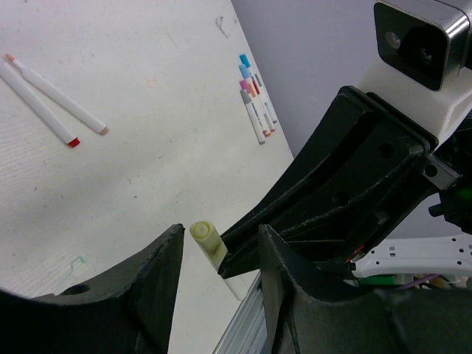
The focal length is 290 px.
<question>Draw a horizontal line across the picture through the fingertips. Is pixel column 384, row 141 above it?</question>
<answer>Yes</answer>
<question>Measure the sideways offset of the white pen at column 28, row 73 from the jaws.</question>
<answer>Left 20 centimetres</answer>
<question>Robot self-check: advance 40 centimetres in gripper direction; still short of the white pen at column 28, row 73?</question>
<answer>No</answer>
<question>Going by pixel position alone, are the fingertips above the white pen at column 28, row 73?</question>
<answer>No</answer>
